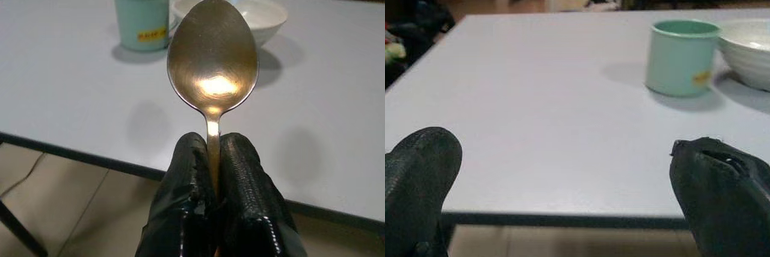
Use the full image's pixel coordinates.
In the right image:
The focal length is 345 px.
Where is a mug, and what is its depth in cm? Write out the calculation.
Location: (681, 57)
Edges: (649, 53), (713, 62)
Size in the image = sqrt((713 - 649)**2 + (62 - 53)**2) = 65 px
Real size ~ 7.5 cm
Depth = focal length * real size / size in the image = 345 * 7.5 / 65 = 39.8 cm
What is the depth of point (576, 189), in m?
0.282
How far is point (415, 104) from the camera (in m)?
0.436
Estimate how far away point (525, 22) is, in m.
0.795
